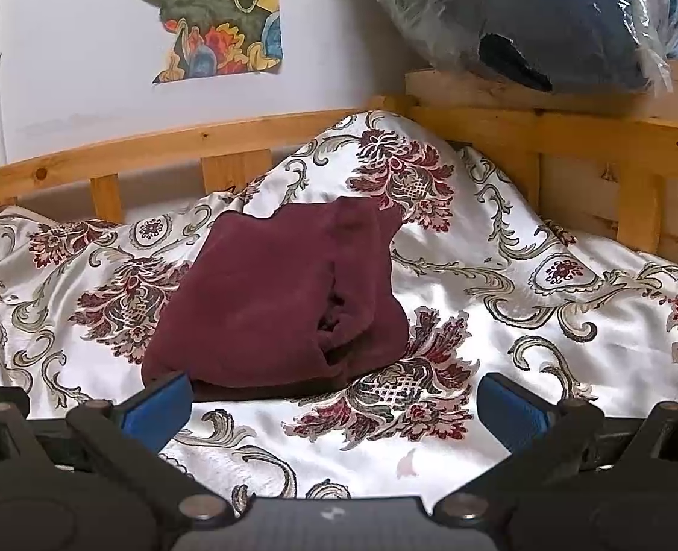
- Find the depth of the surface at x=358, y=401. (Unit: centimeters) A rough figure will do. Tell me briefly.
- 33 cm from the camera.
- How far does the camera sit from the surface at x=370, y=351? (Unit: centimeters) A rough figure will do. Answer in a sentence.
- The depth is 35 cm.
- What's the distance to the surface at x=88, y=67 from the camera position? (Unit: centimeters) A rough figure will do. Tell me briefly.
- Maybe 63 cm.
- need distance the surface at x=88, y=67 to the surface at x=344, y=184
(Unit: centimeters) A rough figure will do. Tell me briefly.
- Best guess: 51 cm.
